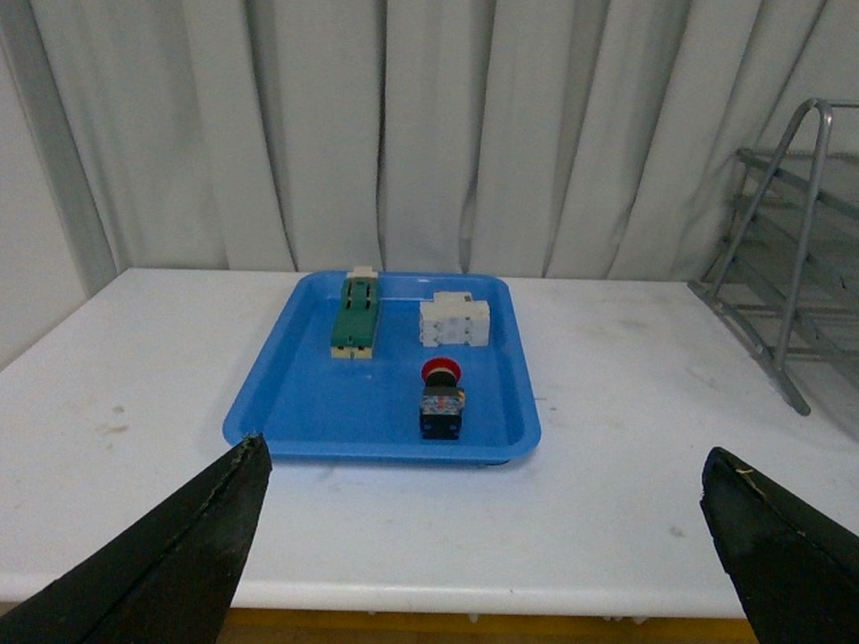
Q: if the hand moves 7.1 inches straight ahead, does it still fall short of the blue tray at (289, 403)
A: Yep
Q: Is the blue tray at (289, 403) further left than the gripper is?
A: Yep
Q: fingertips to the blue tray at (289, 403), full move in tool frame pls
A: 5.5 inches to the left, then 9.6 inches down, then 12.9 inches forward
